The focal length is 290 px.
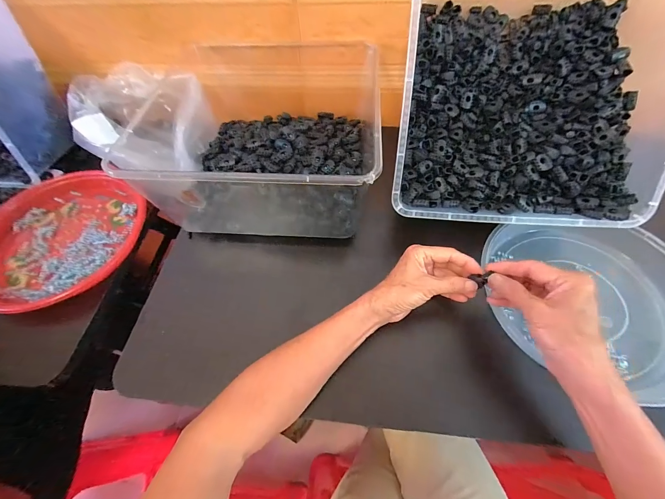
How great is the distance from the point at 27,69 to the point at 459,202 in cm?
76.3

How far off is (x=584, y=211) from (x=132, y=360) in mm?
565

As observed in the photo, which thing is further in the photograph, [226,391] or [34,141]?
[34,141]

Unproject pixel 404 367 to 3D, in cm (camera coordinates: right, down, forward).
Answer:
(9.2, 15.2, 37.3)

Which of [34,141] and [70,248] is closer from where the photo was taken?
[70,248]

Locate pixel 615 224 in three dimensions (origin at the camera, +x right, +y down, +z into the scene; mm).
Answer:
(338, -31, 348)

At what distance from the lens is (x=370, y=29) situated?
1.443ft

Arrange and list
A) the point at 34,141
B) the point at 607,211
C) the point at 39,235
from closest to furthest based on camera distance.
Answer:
the point at 607,211
the point at 39,235
the point at 34,141

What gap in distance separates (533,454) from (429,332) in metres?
0.655

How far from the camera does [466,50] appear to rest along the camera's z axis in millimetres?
397

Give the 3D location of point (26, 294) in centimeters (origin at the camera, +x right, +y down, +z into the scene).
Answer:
(-43.6, 6.4, 41.4)

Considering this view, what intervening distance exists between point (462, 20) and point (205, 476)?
0.588 metres

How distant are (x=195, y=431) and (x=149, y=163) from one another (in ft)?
1.459

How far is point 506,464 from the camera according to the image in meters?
0.755

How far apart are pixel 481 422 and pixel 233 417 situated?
0.957ft

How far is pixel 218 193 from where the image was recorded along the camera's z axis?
1.384 ft

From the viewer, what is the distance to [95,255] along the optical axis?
42.2 centimetres

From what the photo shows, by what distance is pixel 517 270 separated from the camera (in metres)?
0.293

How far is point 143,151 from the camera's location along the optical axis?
49.9 centimetres

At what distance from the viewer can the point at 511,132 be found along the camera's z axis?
0.394 m

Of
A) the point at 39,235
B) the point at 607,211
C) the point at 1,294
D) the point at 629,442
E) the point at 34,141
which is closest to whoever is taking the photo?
the point at 629,442

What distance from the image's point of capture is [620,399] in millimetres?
222

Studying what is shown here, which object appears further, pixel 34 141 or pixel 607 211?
pixel 34 141
